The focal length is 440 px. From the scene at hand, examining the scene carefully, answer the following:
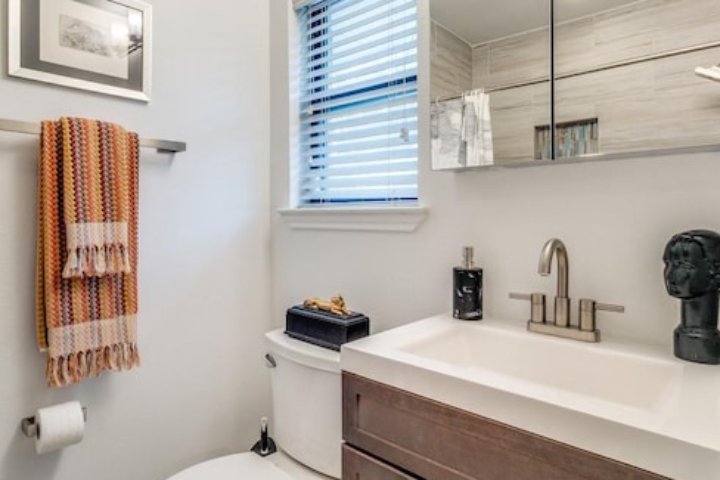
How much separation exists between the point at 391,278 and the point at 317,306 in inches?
10.2

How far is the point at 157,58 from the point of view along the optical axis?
1.39 metres

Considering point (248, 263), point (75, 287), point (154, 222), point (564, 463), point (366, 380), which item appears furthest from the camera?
point (248, 263)

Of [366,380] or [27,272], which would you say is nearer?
[366,380]

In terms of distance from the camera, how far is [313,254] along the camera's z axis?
166 centimetres

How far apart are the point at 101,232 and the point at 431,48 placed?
1.09 meters

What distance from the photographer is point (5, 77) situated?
1.07m

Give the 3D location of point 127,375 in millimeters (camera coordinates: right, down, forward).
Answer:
(-744, 434, 1332)

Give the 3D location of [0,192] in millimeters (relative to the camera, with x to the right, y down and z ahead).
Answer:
(-962, -126, 1074)

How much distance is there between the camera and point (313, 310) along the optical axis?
136 cm

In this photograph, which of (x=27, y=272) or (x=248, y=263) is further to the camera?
(x=248, y=263)

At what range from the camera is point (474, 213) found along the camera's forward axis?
126cm

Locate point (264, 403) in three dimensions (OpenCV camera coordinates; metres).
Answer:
(-0.40, 0.68, 1.78)

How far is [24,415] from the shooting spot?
3.66ft

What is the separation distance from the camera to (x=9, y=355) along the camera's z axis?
1092mm

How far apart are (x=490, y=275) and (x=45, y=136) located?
49.4 inches

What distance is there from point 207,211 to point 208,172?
0.48 feet

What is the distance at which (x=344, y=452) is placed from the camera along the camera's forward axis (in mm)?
945

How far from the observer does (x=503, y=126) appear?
3.87 feet

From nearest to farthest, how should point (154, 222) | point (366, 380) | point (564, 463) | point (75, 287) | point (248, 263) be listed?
1. point (564, 463)
2. point (366, 380)
3. point (75, 287)
4. point (154, 222)
5. point (248, 263)

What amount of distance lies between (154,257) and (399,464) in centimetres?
101

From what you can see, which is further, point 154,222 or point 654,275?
point 154,222

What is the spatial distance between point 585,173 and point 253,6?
4.58 feet
